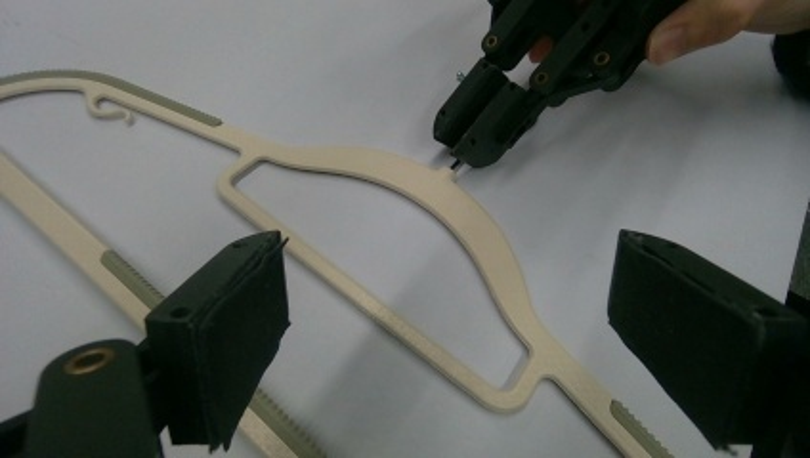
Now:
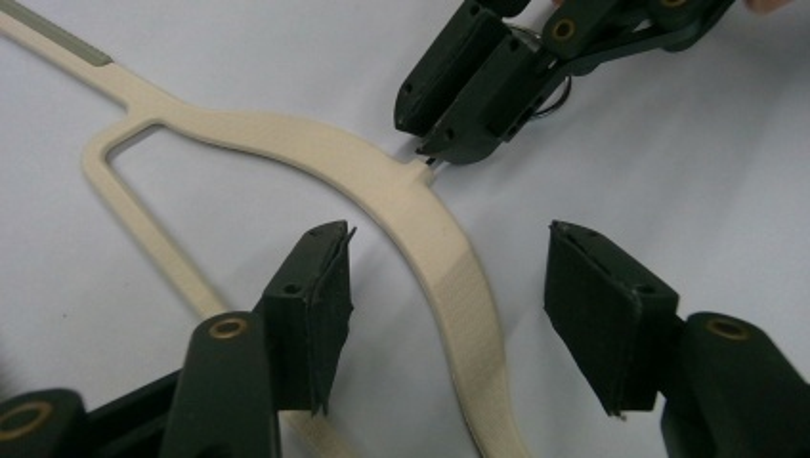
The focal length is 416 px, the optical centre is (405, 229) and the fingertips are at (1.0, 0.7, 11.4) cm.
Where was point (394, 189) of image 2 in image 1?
[432, 186]
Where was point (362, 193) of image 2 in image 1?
[411, 190]
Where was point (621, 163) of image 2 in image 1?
[591, 168]
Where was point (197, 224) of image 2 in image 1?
[303, 222]
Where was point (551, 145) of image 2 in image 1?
[541, 156]
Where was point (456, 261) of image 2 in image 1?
[482, 227]
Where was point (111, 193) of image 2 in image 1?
[244, 206]
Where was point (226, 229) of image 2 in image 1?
[324, 224]
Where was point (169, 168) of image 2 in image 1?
[276, 188]
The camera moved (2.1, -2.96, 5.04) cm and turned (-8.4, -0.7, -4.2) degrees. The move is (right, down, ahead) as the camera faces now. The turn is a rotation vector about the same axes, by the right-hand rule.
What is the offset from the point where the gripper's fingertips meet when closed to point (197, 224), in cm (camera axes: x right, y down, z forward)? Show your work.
Match in image 1: (303, 222)
Lens distortion: small
With the camera's turn undone = (303, 222) rotated by (8.4, 0.7, 4.2) degrees = (310, 153)
Disparity in x = 310 − 197 = 113 px
Pixels from centre = 310 − 405 = -95 px
Depth = (focal length × move right − pixels from centre × move ahead) / disparity = (416 × 2.1 − (-95) × 5.04) / 113 = (873.6 − (-478.8)) / 113 = 1352.4 / 113 = 12.0 cm
Right of the camera = (x − centre x) × depth / focal length = (197 − 405) × 12.0 / 416 = -6.0 cm
Down from the camera = (y − centre y) × depth / focal length = (224 − 229) × 12.0 / 416 = -0.1 cm
Offset = (right, down, depth) − fingertips = (-6.0, -0.1, 12.0) − (1.0, 0.7, 11.4) = (-7.0, -0.8, 0.6) cm
Is that point where the fingertips would close? no
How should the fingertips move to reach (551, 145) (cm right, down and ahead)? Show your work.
Match in image 1: (541, 156)
Lens distortion: small
With the camera's turn undone = (541, 156) rotated by (8.4, 0.7, 4.2) degrees = (559, 102)
Disparity in y = 102 − 145 = -43 px
Pixels from centre = 102 − 229 = -127 px
Depth = (focal length × move down − pixels from centre × move ahead) / disparity = (416 × (-2.96) − (-127) × 5.04) / (-43) = (-1231.36 − (-640.08)) / (-43) = -591.28 / (-43) = 13.8 cm
Right of the camera = (x − centre x) × depth / focal length = (551 − 405) × 13.8 / 416 = 4.8 cm
Down from the camera = (y − centre y) × depth / focal length = (145 − 229) × 13.8 / 416 = -2.8 cm
Offset = (right, down, depth) − fingertips = (4.8, -2.8, 13.8) − (1.0, 0.7, 11.4) = (3.8, -3.5, 2.4) cm
Is that point where the fingertips would close? no
